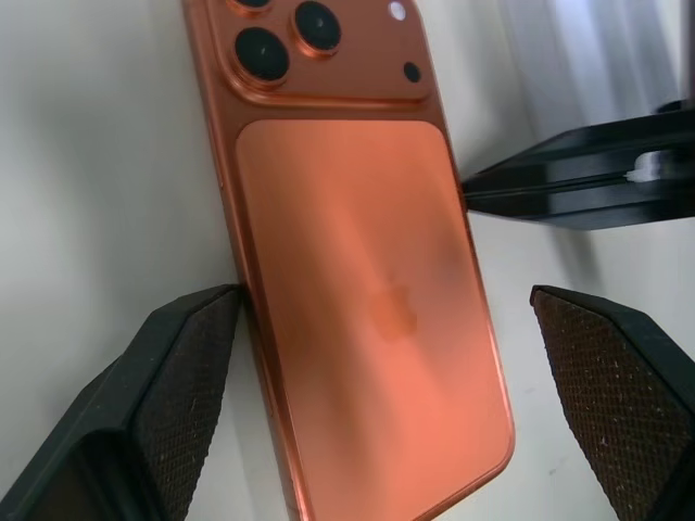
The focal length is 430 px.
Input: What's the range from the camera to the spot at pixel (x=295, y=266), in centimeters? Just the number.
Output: 9
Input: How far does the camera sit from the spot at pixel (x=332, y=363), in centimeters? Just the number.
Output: 10
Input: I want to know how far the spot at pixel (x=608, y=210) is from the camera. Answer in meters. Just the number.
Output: 0.12
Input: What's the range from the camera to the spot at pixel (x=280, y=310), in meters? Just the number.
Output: 0.09
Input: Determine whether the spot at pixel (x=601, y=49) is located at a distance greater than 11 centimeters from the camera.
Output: yes
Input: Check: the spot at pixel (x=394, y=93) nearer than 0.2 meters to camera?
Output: yes
